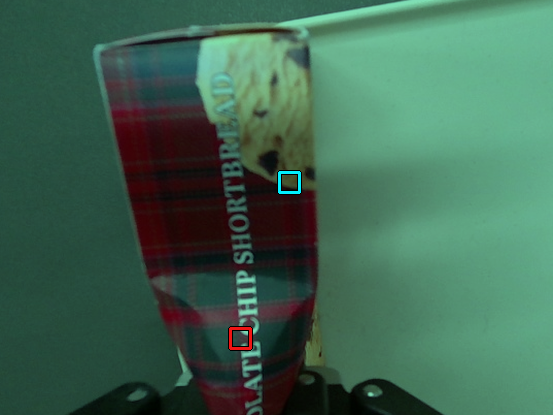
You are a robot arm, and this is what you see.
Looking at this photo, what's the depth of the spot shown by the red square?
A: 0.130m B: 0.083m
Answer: B: 0.083m
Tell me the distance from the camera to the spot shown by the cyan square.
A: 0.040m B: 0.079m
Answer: B: 0.079m
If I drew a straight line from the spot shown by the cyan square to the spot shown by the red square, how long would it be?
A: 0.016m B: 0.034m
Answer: B: 0.034m
